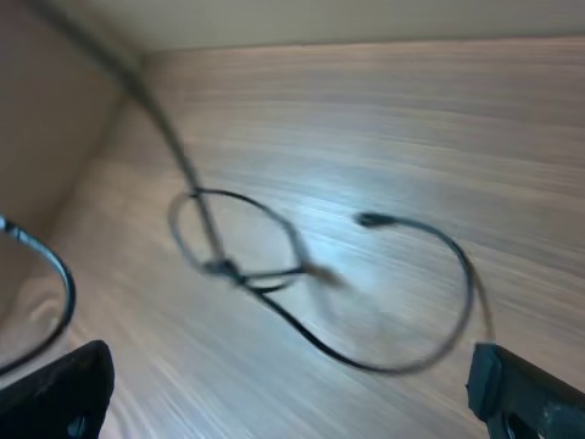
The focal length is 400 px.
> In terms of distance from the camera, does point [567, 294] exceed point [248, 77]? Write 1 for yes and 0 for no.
0
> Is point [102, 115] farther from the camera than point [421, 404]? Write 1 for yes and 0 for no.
1
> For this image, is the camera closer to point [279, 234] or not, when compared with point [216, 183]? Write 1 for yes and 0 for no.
1
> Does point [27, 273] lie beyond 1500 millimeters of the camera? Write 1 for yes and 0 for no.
0
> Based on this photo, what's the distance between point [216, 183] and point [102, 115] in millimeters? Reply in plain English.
About 485 millimeters.
